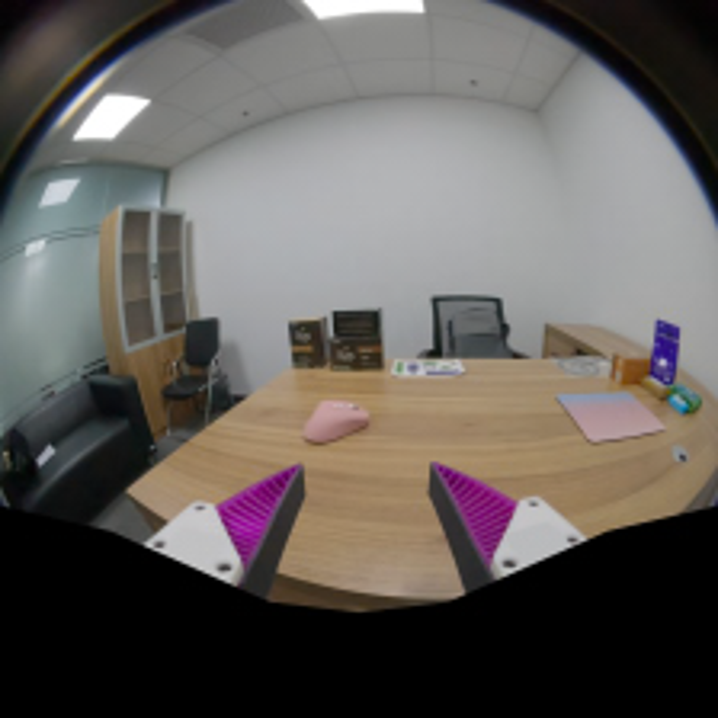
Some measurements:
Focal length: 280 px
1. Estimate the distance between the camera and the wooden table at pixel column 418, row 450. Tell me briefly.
Its depth is about 41 cm.
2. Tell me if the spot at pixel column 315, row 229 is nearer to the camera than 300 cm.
yes
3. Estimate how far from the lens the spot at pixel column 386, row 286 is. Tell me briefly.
About 195 cm.
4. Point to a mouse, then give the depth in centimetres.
column 334, row 421, 46 cm
